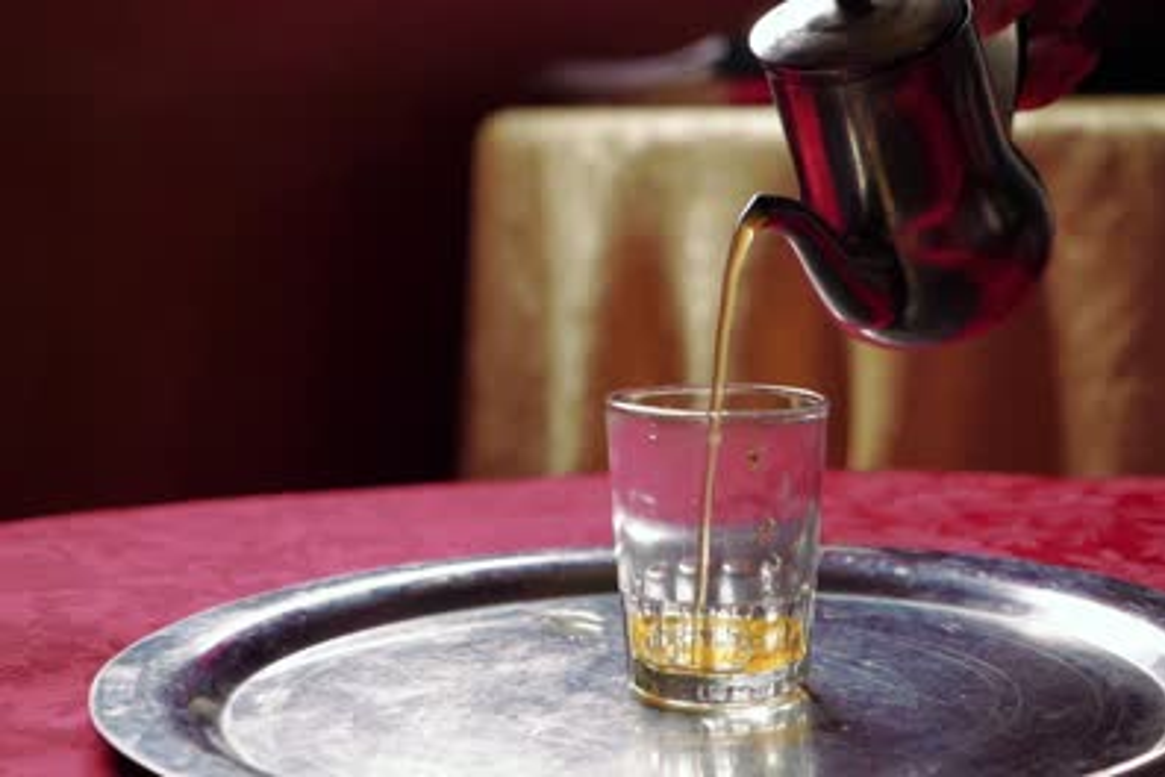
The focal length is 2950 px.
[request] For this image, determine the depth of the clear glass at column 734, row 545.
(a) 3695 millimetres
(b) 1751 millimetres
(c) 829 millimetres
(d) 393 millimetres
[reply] (c)
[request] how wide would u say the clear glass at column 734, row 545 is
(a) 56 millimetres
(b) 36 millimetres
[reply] (a)
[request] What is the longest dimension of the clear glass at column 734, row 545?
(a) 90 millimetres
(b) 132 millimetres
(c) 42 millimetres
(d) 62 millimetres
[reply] (a)
